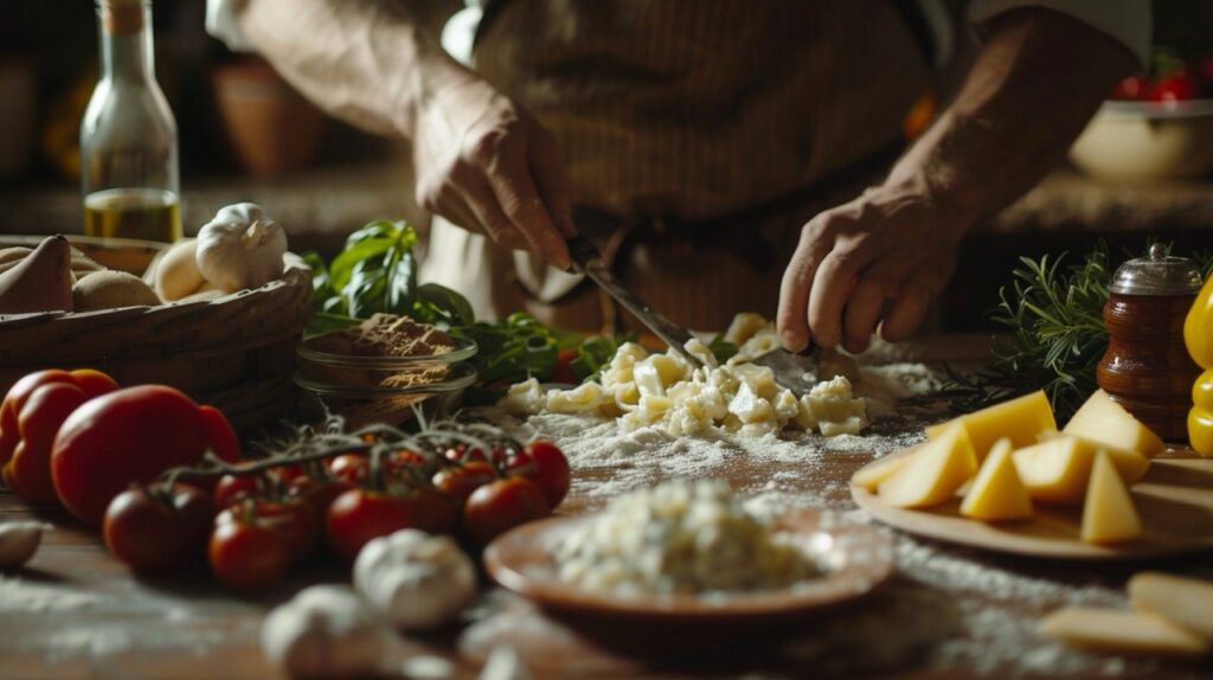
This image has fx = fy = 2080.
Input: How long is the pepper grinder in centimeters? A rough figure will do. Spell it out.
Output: Ten centimetres.
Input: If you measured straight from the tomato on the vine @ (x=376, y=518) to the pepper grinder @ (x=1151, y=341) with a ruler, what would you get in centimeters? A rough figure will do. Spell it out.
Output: Forty-four centimetres.
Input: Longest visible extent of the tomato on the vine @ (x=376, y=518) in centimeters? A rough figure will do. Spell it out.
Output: Six centimetres.
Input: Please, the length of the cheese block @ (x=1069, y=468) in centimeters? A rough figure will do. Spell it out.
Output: Six centimetres.
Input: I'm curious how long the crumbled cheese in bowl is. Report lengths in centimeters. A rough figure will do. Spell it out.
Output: Ten centimetres.
